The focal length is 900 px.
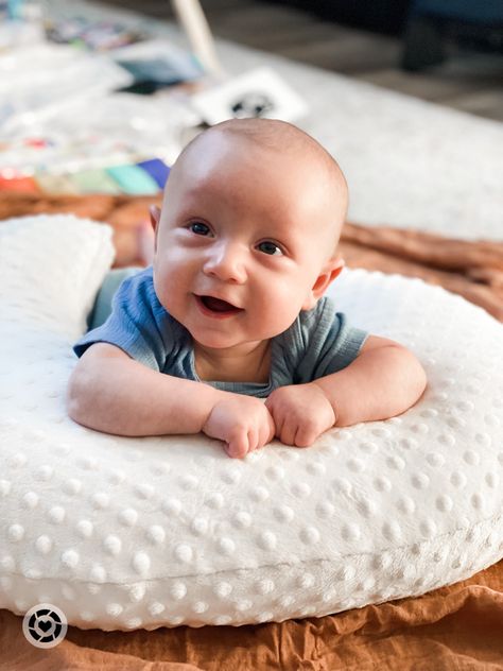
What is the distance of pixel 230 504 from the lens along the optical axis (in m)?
0.82

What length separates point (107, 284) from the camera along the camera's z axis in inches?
50.8

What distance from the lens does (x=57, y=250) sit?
123 cm

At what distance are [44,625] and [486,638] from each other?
0.43 metres

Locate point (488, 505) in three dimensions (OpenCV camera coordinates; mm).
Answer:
(231, 166, 871)

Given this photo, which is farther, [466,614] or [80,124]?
[80,124]

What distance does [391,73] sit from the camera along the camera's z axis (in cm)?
315

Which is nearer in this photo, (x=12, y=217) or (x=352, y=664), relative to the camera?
(x=352, y=664)

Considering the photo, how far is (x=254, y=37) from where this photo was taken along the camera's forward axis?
3.48 meters

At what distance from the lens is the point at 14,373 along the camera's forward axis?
0.97m

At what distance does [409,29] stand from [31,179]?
1.68 meters

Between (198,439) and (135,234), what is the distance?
0.76 meters

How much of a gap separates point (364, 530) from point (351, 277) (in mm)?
493

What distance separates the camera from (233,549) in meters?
0.80

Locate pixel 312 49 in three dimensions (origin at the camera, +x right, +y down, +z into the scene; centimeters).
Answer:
(23, -107, 335)

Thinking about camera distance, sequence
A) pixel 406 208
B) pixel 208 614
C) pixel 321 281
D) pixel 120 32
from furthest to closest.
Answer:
pixel 120 32 > pixel 406 208 > pixel 321 281 > pixel 208 614

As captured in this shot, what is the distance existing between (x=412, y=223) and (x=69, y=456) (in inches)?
56.5

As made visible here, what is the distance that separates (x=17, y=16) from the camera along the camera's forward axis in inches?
103

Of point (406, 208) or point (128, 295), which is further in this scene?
point (406, 208)

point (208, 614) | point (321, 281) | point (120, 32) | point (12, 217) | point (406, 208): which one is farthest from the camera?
point (120, 32)

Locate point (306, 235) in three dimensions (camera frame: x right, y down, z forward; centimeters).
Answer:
(5, -10, 88)

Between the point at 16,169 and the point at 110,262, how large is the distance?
80 cm

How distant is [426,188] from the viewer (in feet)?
7.54
